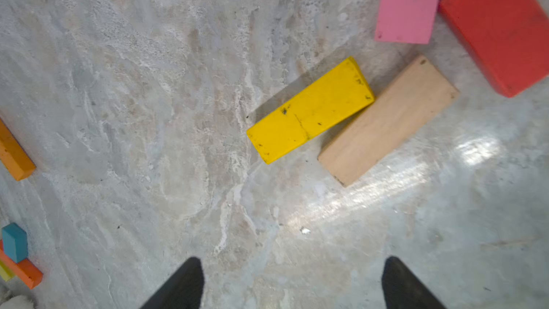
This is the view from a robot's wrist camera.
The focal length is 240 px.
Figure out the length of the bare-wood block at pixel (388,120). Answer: It measures roughly 9.0 cm.
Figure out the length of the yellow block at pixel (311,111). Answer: It measures roughly 9.3 cm.
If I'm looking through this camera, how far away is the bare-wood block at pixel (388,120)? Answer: 15.5 cm.
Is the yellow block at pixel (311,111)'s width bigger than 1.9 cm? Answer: yes
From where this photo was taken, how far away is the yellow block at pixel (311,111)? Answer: Its depth is about 16.7 cm.
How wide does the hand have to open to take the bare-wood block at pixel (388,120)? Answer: I'd estimate 3.1 cm.
